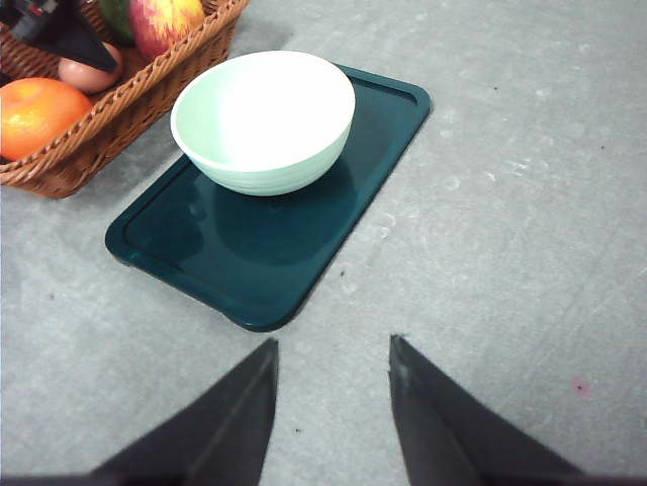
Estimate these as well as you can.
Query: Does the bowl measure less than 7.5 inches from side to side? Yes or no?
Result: Yes.
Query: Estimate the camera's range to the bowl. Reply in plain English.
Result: That's 15.2 inches.
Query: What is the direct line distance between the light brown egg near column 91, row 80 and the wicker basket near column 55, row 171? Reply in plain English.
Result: approx 4.8 inches
